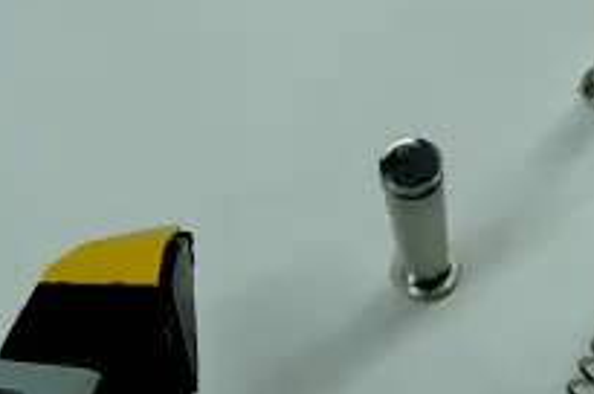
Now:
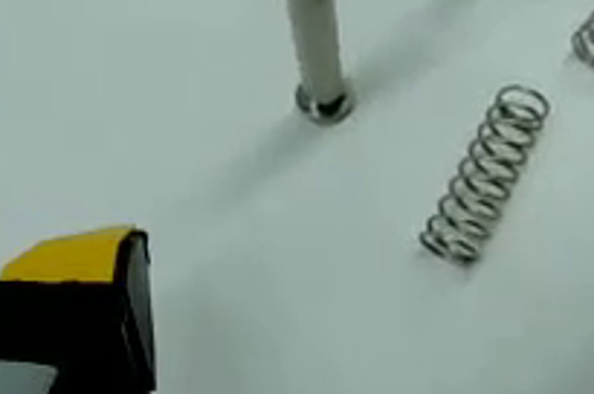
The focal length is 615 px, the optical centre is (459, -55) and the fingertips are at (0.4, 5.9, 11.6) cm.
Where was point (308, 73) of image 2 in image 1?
[406, 252]
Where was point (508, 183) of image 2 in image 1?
out of view
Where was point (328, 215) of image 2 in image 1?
out of view
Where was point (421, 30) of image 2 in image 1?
[537, 179]
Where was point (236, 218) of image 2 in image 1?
out of view
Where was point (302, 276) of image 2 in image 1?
out of view
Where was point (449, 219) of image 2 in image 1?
out of view
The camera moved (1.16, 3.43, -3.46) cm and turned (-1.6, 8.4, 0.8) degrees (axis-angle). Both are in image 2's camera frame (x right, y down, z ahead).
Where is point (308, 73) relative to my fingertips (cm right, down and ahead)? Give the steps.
Match in image 1: (406, 252)
Lens distortion: too large to triangulate
Depth ≈ 15.9 cm
Right of the camera = (x − centre x) × depth / focal length = (308 − 459) × 15.9 / 615 = -3.9 cm
Down from the camera = (y − centre y) × depth / focal length = (73 − (-55)) × 15.9 / 615 = 3.3 cm
From the fingertips = (right, down, depth) − fingertips = (-3.9, 3.3, 15.9) − (0.4, 5.9, 11.6) = (-4.3, -2.6, 4.3) cm
Between the fingers? no
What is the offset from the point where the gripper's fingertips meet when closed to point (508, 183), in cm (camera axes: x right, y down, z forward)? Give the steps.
Match in image 1: out of view, so can't triangulate
Depth ≈ 16.2 cm
Right of the camera ≈ 1.4 cm
Down from the camera ≈ 6.6 cm
From the fingertips = (right, down, depth) − fingertips = (1.4, 6.6, 16.2) − (0.4, 5.9, 11.6) = (1.0, 0.7, 4.6) cm
Between the fingers? no
